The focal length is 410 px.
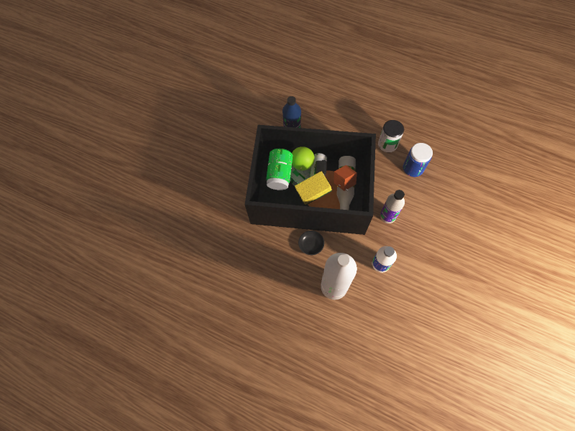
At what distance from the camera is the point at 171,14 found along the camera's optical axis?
1832 millimetres

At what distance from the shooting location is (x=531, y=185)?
4.802ft

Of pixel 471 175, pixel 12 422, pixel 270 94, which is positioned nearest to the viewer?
pixel 12 422

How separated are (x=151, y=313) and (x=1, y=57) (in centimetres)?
135.3

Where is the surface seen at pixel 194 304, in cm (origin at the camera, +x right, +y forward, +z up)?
(-30.5, 133.5, -29.0)

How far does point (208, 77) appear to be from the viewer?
169.1cm

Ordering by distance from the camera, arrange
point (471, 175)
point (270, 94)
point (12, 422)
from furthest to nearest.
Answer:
point (270, 94), point (471, 175), point (12, 422)

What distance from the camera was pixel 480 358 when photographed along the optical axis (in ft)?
4.093

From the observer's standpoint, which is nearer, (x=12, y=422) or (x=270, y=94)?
(x=12, y=422)

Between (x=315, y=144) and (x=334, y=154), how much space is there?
88 mm

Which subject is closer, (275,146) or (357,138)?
(357,138)

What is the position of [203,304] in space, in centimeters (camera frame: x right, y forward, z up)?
(-27.4, 133.3, -29.2)

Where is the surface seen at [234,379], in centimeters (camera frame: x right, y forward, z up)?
(-16.1, 124.4, -50.1)

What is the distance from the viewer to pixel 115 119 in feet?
5.322

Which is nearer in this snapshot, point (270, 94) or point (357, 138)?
point (357, 138)

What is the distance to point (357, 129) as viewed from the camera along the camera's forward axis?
5.163 ft

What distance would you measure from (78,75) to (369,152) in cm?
125.7

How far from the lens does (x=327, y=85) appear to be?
1657 millimetres

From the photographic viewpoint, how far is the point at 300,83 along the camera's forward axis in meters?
1.665

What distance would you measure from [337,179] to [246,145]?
407 millimetres

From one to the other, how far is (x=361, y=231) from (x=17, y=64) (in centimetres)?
161.1

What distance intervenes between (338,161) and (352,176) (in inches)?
7.76

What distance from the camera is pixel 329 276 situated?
3.663 feet
